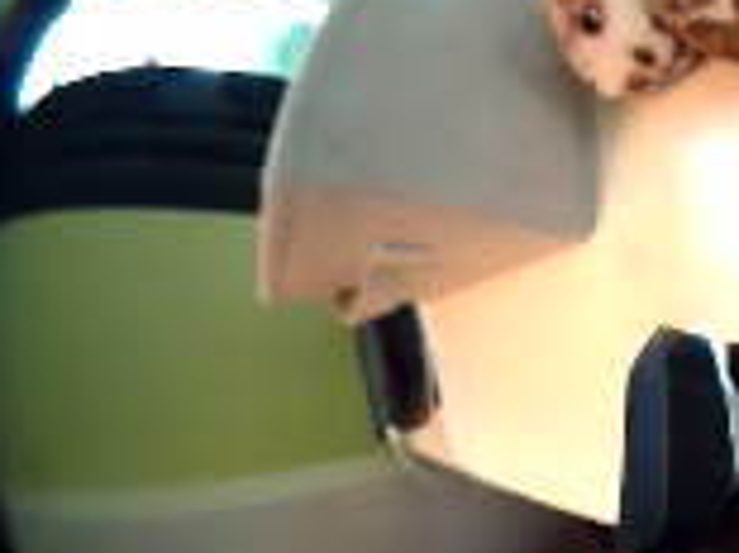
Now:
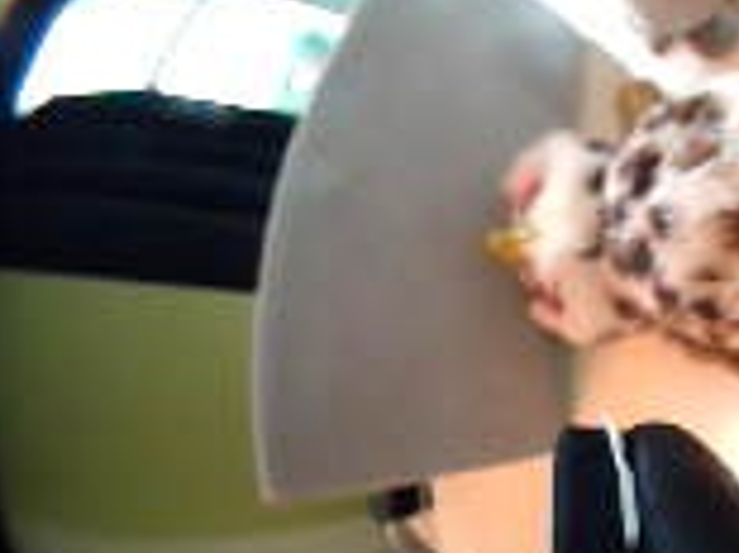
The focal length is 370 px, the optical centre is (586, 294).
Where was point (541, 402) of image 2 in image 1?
[570, 177]
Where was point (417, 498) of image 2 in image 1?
[424, 395]
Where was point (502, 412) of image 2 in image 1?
[534, 170]
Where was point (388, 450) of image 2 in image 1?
[417, 164]
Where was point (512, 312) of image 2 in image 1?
[540, 90]
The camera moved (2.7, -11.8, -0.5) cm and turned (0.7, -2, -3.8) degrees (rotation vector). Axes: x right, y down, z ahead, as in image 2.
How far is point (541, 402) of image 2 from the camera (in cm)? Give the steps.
Match in image 1: (570, 177)
Lens distortion: small
Corrected for the turn = (570, 177) rotated by (-0.7, 2, 3.8) degrees = (591, 182)
Parallax in y = 182 − 402 = -220 px
Pixels from centre = 182 − 294 = -112 px
Depth = (focal length × move down − pixels from centre × move ahead) ÷ parallax = (370 × (-11.8) − (-112) × (-0.5)) ÷ (-220) = (-4366 − 56) ÷ (-220) = -4422 ÷ (-220) = 20.1 cm
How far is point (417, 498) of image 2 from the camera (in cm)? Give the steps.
Match in image 1: (424, 395)
Lens distortion: too large to triangulate
Estimated depth ≈ 31.7 cm
